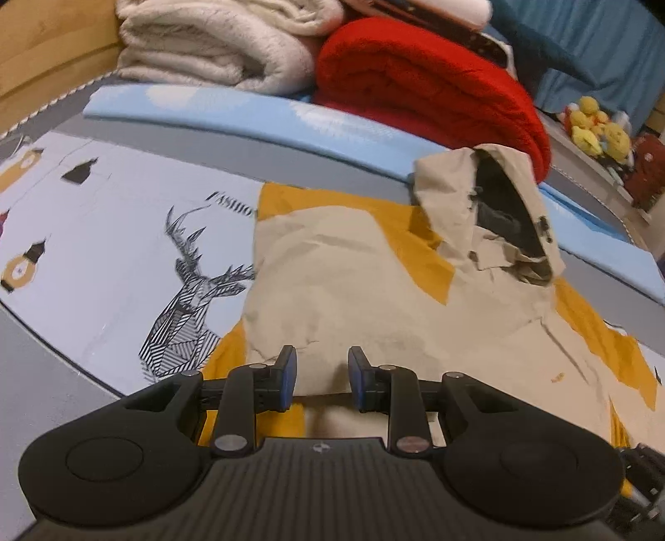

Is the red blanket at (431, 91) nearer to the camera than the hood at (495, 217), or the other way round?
It's the hood.
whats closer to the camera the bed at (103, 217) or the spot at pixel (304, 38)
It's the bed at (103, 217).
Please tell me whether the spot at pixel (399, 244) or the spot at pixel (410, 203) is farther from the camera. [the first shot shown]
The spot at pixel (410, 203) is further.
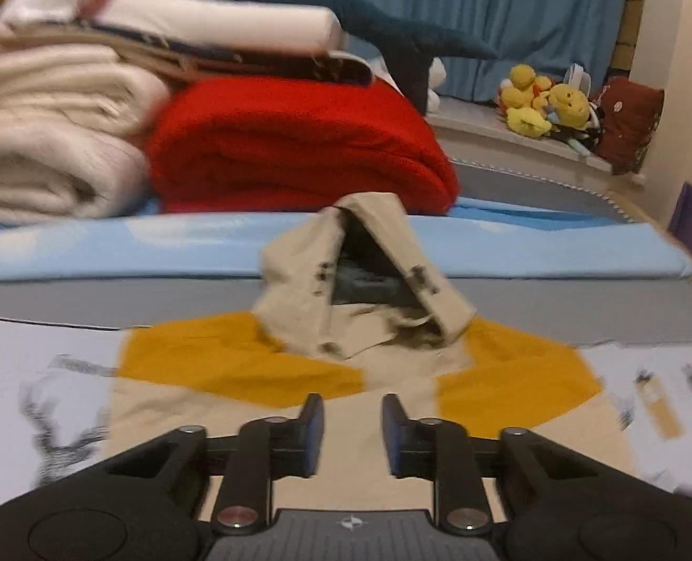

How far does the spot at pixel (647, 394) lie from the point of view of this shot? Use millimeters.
440 mm or so.
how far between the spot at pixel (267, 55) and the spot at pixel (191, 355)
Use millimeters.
Best guess: 549 mm.
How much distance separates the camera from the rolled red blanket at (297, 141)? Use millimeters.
That's 604 mm.
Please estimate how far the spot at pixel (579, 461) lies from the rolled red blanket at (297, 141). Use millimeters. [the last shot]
About 610 mm.
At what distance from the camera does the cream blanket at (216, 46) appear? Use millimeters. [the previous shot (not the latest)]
Estimated at 491 mm.
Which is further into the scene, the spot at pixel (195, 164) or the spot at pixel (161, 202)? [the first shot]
the spot at pixel (195, 164)
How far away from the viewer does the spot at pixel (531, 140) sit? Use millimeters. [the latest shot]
The camera is 1149 mm from the spot at pixel (531, 140).
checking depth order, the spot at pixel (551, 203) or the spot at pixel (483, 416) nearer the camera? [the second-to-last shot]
The spot at pixel (483, 416), by the look of it.
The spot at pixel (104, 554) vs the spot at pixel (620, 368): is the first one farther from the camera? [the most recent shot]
No
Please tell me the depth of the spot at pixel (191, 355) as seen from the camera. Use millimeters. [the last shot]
378 mm from the camera.
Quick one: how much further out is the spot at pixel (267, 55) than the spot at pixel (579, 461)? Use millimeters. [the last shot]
Roughly 550 mm.
